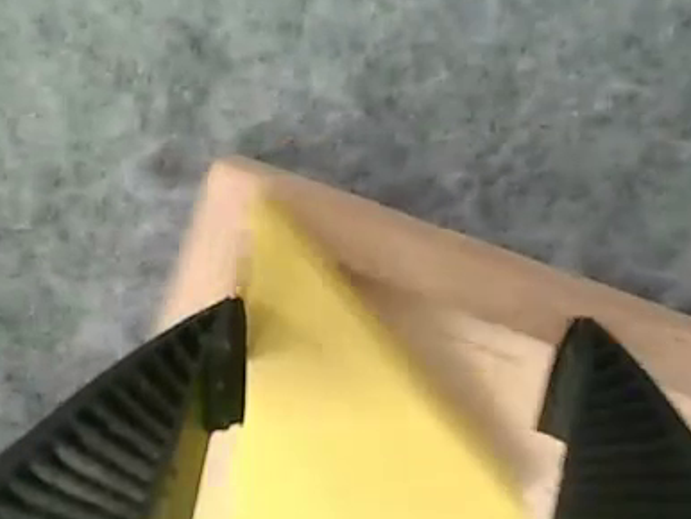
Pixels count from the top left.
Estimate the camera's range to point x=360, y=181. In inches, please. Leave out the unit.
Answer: 5.2
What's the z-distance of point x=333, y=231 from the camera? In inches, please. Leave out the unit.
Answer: 5.1
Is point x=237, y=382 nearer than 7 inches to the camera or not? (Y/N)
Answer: Y
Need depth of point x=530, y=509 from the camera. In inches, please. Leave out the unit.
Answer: 5.6
